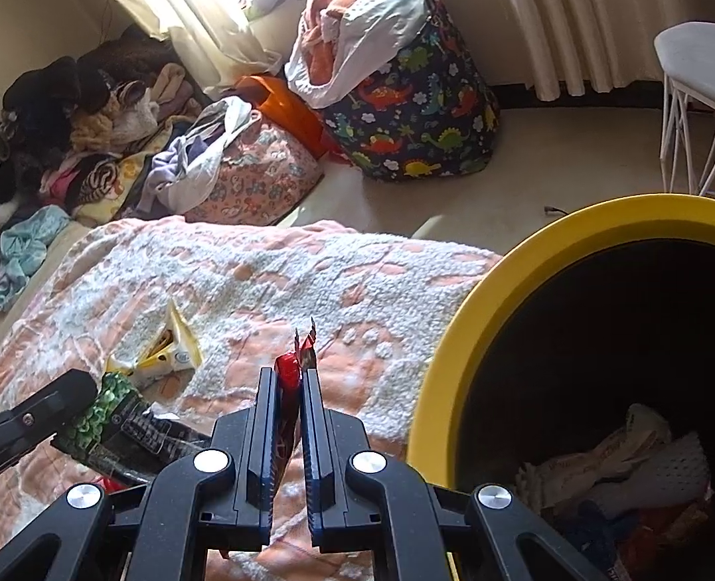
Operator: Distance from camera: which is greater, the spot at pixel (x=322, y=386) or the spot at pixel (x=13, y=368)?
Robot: I think the spot at pixel (x=13, y=368).
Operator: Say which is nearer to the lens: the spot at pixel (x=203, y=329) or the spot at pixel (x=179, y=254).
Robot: The spot at pixel (x=203, y=329) is in front.
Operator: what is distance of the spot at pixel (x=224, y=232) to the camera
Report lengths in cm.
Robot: 47.4 cm.
